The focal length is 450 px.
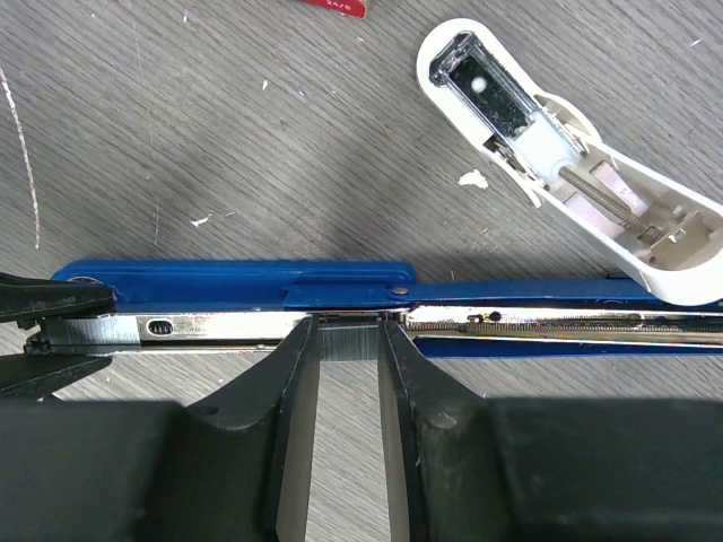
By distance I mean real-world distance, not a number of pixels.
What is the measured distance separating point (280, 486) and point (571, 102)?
0.499ft

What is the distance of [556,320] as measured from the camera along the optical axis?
149 millimetres

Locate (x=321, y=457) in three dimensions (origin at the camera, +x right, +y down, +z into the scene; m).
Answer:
(-0.016, 0.085, 0.207)

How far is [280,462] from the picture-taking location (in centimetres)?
7.3

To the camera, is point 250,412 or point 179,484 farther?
point 250,412

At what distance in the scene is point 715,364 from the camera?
7.08 inches

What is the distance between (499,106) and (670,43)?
0.062 meters

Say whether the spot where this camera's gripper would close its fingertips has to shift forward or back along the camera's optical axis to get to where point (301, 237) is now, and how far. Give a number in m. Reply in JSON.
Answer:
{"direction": "forward", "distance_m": 0.025}

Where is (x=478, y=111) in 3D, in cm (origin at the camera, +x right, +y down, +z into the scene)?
(4.0, -5.4, 14.4)

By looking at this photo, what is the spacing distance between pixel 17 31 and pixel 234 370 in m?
0.151

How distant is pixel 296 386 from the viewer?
0.298ft

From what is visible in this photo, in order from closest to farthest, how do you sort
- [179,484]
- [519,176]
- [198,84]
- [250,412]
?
[179,484] → [250,412] → [519,176] → [198,84]

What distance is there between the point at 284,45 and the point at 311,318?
0.312ft

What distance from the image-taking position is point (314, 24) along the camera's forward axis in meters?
0.151

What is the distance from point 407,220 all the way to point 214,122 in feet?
0.264

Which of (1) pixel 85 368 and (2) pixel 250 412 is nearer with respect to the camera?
(2) pixel 250 412

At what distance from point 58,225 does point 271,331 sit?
0.338 feet

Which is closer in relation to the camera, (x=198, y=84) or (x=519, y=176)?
(x=519, y=176)

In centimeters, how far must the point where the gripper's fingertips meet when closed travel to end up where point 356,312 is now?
0.7

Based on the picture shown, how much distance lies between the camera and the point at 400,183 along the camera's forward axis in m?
0.166

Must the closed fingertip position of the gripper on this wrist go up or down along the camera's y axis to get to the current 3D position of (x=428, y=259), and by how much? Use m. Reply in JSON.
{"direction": "up", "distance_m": 0.024}

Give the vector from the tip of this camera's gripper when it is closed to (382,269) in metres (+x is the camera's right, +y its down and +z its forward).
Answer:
(0.013, -0.020, 0.021)

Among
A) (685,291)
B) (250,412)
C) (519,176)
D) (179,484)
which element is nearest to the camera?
(179,484)

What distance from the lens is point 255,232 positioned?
0.175 m

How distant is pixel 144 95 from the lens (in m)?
0.162

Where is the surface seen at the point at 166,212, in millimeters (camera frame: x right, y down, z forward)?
(-75, -25, 175)

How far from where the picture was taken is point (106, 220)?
0.583 feet
